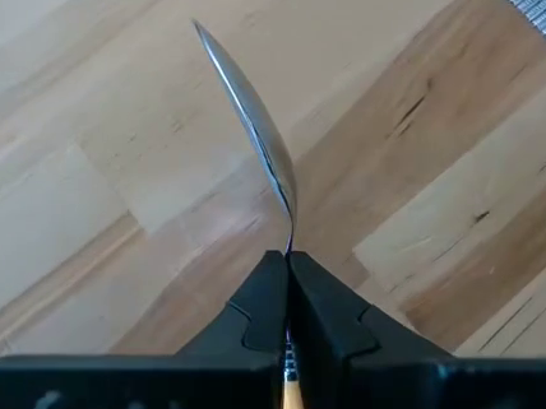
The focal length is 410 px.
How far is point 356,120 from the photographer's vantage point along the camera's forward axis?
0.141 m

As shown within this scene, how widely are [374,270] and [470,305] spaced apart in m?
0.032

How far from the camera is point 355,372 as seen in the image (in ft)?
0.185

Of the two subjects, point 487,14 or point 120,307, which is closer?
point 120,307

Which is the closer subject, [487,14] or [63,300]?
[63,300]

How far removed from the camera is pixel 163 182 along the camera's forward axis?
5.28 inches

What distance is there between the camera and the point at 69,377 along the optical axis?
34 millimetres

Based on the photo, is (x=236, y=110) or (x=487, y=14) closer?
(x=236, y=110)

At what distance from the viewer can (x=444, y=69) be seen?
14.6cm

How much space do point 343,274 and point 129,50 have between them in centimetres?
10.5

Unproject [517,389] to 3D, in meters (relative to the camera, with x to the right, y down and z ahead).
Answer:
(0.021, 0.016, 0.036)

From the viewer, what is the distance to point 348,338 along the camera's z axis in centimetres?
6.4

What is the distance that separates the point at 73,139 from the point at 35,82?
0.025 m

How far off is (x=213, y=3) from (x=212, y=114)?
0.136ft

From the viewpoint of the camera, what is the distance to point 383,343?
0.204ft

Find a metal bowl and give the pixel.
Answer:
[250, 110]

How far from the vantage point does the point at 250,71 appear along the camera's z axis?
0.465 feet

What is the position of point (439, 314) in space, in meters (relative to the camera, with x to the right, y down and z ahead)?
(0.052, 0.035, 0.133)
